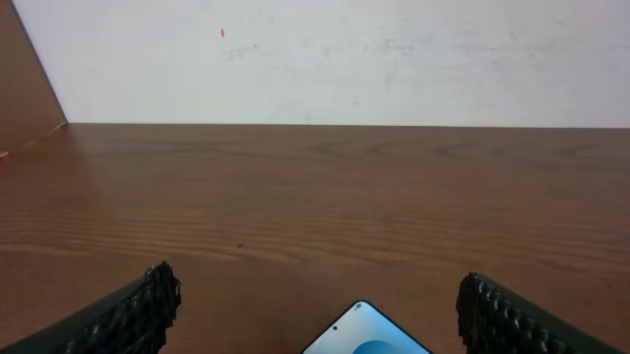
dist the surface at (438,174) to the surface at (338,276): 23.9 centimeters.
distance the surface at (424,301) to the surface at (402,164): 24.3 centimeters.
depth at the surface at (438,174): 45.8 centimeters.
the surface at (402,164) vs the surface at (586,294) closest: The surface at (586,294).
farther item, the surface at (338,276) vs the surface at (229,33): The surface at (229,33).
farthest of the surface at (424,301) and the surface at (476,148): The surface at (476,148).
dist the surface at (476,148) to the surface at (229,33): 45.8 centimeters.
